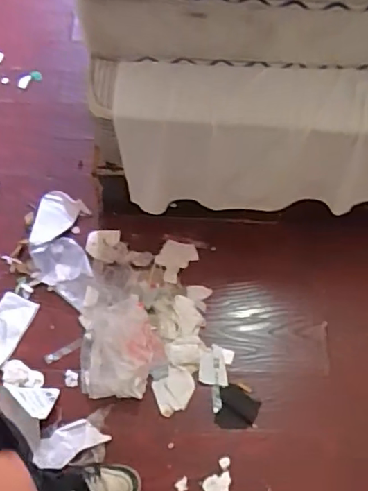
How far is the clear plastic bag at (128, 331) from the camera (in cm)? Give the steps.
Endpoints: (120, 265), (124, 398)
True span ≈ 34.6 cm
Span in pixels = √((124 - 120)² + (398 - 265)²) = 133 px
Focal length ≈ 530 px
Depth = focal length · true span / span in pixels = 530 · 34.6 / 133 = 137.9 cm
